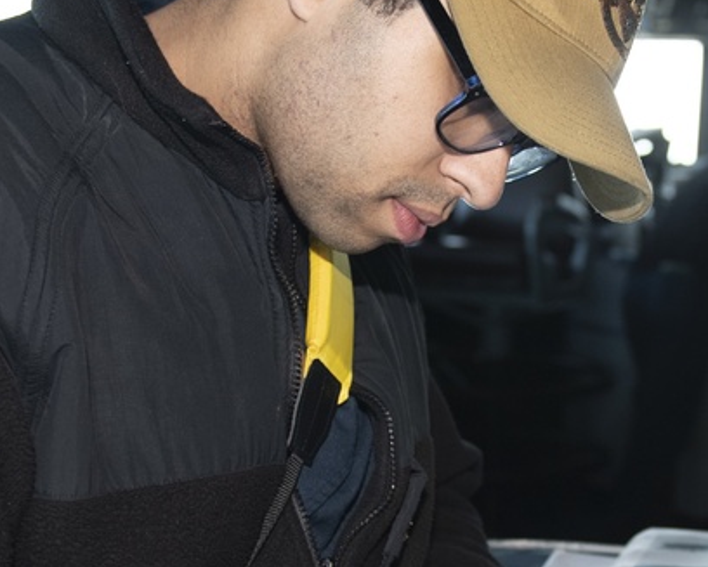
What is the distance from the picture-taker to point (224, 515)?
95cm

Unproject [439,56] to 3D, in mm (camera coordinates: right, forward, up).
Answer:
(54, 935, 140)

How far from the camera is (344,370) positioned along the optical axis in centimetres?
108

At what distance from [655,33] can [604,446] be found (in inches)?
179

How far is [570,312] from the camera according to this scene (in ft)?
17.6

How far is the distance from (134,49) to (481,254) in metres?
3.65

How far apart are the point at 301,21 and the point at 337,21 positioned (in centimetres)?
3

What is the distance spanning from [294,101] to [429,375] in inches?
15.3

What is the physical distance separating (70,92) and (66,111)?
0.06ft

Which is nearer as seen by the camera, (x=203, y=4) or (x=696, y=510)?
(x=203, y=4)

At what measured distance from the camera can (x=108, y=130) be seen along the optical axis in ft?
3.11

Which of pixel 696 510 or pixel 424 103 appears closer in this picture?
pixel 424 103

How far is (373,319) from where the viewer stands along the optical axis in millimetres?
1166

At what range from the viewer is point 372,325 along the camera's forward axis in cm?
116

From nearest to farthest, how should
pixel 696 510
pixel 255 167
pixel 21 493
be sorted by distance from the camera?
pixel 21 493
pixel 255 167
pixel 696 510

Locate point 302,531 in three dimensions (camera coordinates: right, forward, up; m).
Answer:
(-0.03, 1.00, -0.17)

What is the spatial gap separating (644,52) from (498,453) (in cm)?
432

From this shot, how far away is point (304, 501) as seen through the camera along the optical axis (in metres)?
1.07

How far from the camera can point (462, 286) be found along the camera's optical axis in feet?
15.1

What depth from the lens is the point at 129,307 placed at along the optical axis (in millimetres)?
906

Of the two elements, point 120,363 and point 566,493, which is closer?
point 120,363

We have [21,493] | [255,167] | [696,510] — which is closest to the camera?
[21,493]

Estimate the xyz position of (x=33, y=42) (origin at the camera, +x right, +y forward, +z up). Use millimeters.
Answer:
(-203, 985, 153)
